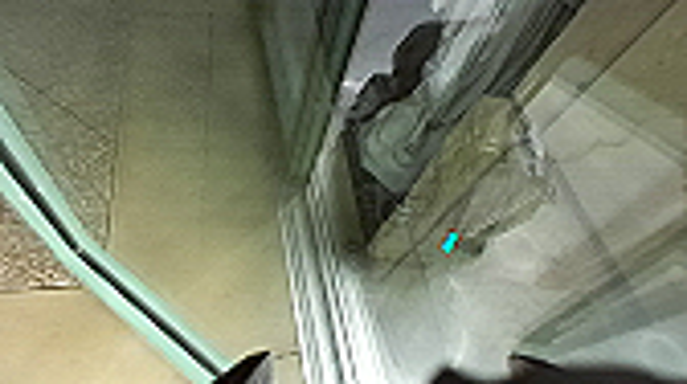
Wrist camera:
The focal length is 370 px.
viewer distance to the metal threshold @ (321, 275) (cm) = 117.5
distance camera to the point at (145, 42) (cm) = 167.2
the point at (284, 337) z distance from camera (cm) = 113.1
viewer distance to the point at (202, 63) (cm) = 166.5
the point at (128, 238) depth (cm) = 119.1
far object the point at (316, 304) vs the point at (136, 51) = point at (136, 51)
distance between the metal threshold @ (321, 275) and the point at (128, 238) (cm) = 63.1
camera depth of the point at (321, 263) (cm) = 119.3
